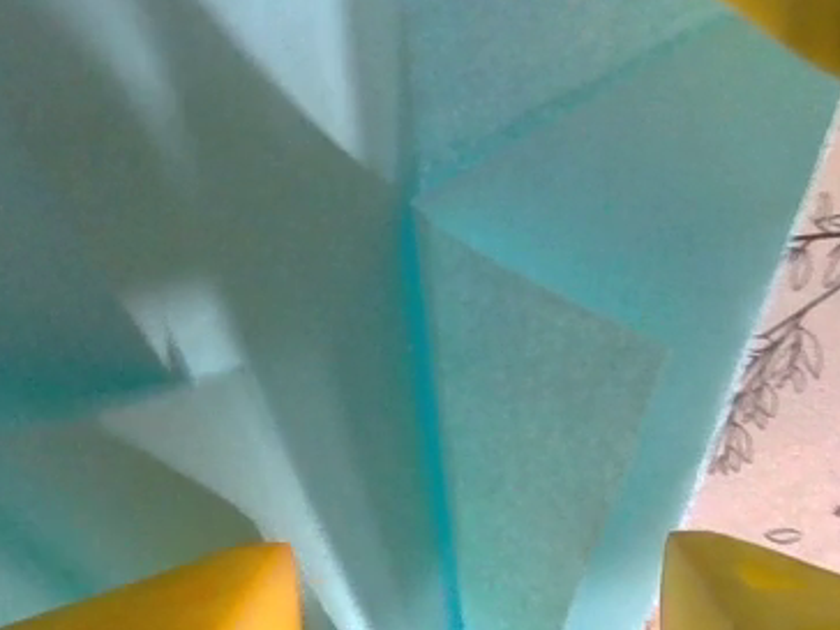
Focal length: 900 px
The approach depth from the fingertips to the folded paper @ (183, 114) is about 0.03 metres.
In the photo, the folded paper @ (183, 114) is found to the left of the gripper.
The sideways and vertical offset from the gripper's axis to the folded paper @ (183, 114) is 0.03 metres to the left and 0.04 metres up.
